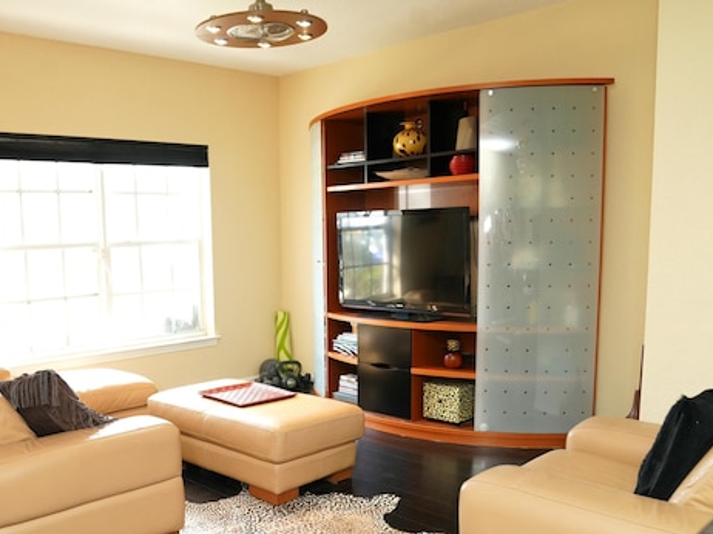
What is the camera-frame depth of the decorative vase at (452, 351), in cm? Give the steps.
Edges: (452, 338), (452, 368)
Physical size across the line of sight ≈ 20.1 cm
Size in the image = 368 - 338 = 30 px
Focal length ≈ 700 px
Distance = focal length · physical size / size in the image = 700 · 20.1 / 30 = 469.0 cm
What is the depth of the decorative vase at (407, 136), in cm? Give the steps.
Edges: (409, 120), (409, 156)
Physical size across the line of sight ≈ 24.9 cm
Size in the image = 156 - 120 = 36 px
Distance = focal length · physical size / size in the image = 700 · 24.9 / 36 = 484.2 cm
